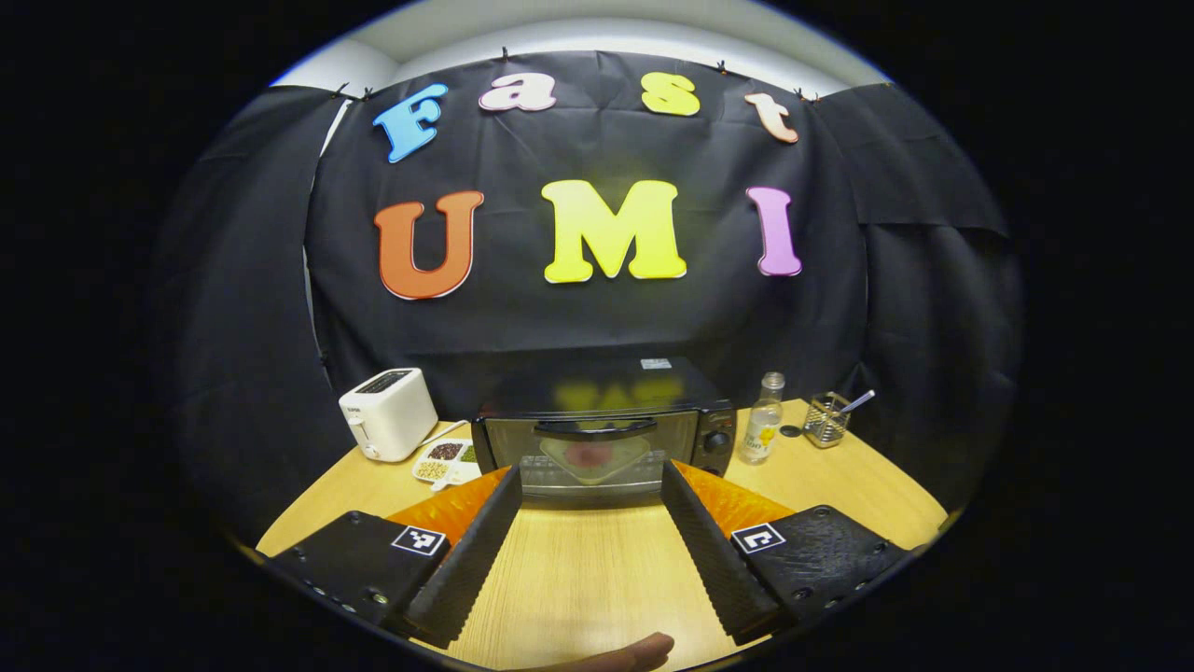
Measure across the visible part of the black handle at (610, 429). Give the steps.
True span ≈ 13.2 cm
Opposite edges: (534, 433), (654, 428)
Span in the image = sqrt((654 - 534)^2 + (433 - 428)^2) = 120 px
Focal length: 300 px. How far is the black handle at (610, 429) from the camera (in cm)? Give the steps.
Depth = focal length * true span / span in the image = 300 * 13.2 / 120 = 33.0 cm
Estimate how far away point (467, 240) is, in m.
0.607
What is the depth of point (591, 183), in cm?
61.1
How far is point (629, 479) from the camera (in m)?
0.366
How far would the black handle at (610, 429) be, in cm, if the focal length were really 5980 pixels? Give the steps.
Depth = focal length * true span / span in the image = 5980 * 13.2 / 120 = 657.8 cm
